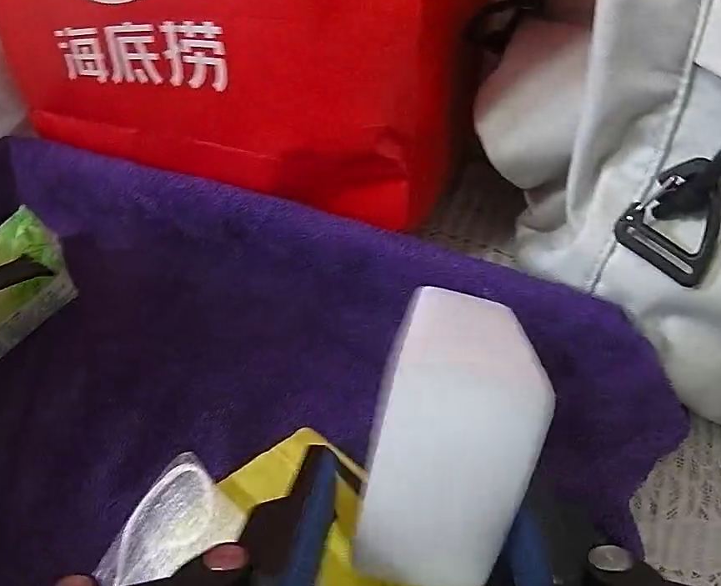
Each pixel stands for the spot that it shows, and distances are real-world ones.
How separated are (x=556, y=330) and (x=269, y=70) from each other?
0.13 meters

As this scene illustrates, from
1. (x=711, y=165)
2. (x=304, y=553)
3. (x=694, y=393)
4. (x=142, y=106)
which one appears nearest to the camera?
(x=304, y=553)

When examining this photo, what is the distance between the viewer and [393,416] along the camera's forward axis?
9.1 cm

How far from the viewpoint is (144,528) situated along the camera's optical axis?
124 millimetres

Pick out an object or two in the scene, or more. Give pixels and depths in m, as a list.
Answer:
- white sponge block (458, 430): 0.088 m

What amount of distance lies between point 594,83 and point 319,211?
10.6 cm

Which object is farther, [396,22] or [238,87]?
[238,87]

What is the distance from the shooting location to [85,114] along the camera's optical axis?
209mm

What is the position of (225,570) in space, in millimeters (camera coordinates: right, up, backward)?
(-23, -45, -73)

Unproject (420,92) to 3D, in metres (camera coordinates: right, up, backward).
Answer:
(0.018, 0.066, -0.158)

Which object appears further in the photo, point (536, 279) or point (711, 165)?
point (536, 279)

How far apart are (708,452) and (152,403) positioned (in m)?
0.21

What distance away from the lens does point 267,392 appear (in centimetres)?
17.4

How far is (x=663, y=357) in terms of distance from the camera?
152mm

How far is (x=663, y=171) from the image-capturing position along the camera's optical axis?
0.13m

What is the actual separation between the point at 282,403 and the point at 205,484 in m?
0.05

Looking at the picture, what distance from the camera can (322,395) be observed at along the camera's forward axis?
0.17 metres

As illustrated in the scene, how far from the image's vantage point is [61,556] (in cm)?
13.5
